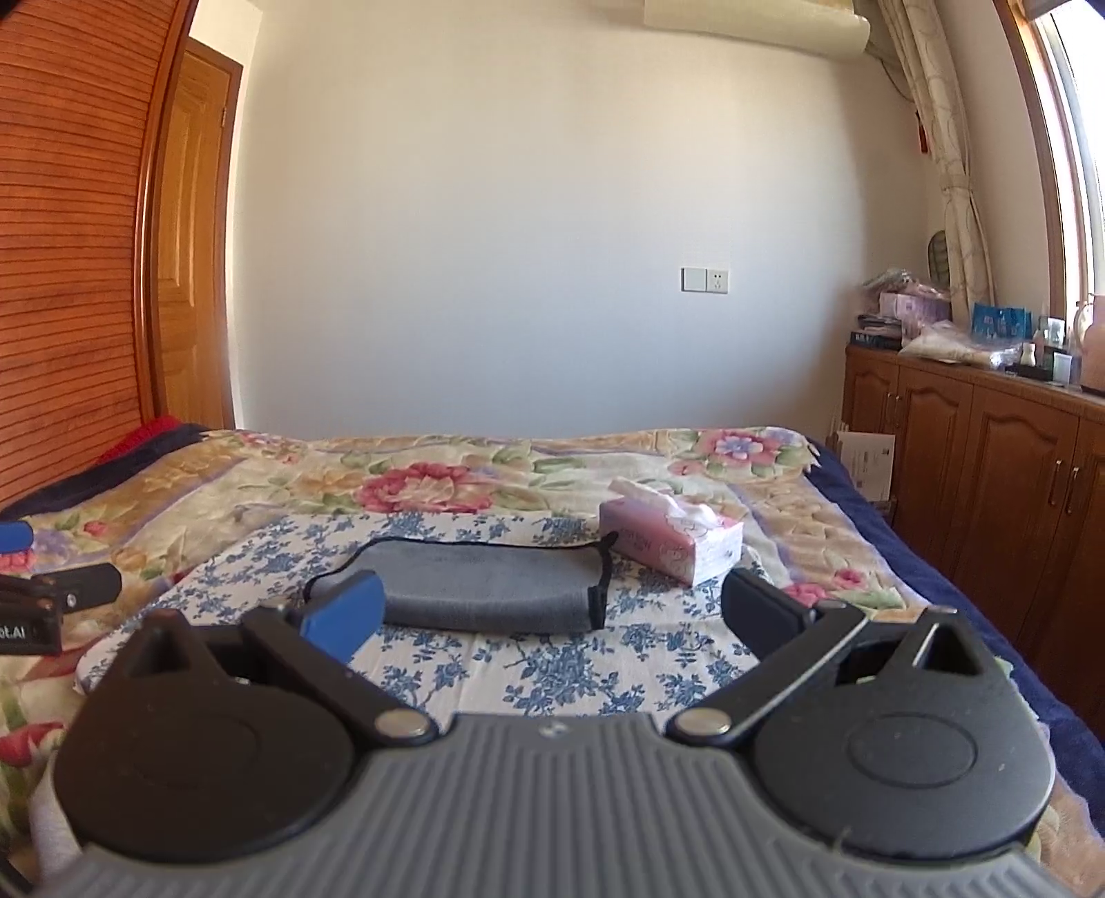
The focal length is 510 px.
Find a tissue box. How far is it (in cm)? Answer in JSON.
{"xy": [688, 550], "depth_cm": 49.8}
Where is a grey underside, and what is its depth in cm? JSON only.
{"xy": [512, 805], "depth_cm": 4.3}
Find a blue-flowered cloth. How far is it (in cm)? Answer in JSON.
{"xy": [665, 650], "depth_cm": 40.1}
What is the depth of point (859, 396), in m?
1.583
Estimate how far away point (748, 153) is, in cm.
151.1
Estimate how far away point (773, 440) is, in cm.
102.0
